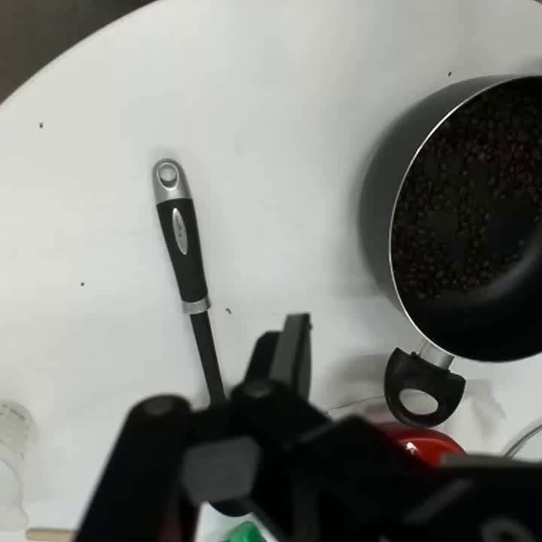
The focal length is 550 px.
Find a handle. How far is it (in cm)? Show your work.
Pixel: (413, 373)
Endpoints: (385, 376), (454, 410)
Size in the image = √((454 - 385)² + (410 - 376)²) = 77 px
Physical size ≈ 7.4 cm
Depth = focal length · physical size / size in the image = 550 · 7.4 / 77 = 52.9 cm
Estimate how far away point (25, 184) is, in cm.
42.2
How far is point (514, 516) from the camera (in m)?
0.076
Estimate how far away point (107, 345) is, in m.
0.478
